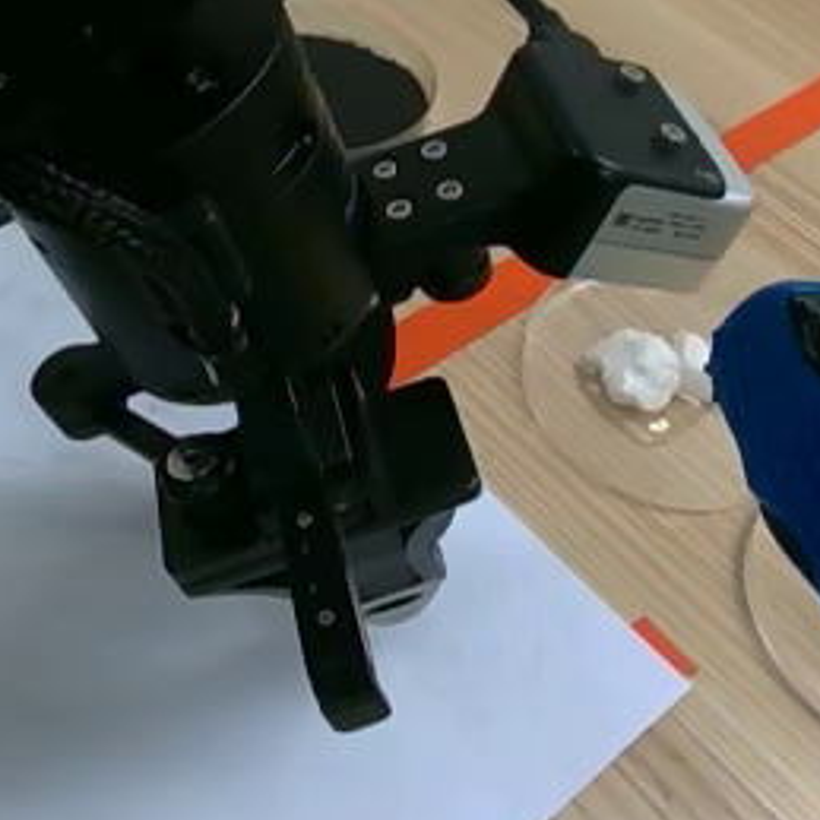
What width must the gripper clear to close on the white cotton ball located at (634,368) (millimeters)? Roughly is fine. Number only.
24
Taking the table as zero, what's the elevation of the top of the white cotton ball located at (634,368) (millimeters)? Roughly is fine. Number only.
17
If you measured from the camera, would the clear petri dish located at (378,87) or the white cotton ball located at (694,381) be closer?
white cotton ball
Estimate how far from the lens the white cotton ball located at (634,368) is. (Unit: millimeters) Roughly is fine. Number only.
372
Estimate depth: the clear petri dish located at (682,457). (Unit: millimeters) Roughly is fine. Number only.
368
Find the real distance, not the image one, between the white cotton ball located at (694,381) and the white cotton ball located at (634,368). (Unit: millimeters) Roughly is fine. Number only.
20
